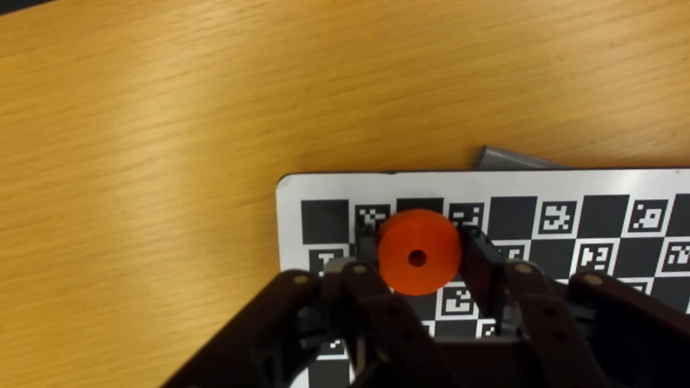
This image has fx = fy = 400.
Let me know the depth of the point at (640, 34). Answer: It's 17.2 centimetres away.
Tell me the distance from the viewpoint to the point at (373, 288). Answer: Around 11.4 centimetres.
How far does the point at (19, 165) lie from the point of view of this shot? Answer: Around 17.7 centimetres.
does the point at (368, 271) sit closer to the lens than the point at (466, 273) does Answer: yes
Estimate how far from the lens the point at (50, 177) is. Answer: The point at (50, 177) sits about 17.9 centimetres away.
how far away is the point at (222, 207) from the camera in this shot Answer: The point at (222, 207) sits about 18.4 centimetres away.
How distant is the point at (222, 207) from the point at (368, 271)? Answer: About 9.1 centimetres apart.
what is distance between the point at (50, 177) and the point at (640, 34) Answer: The distance is about 26.9 centimetres.
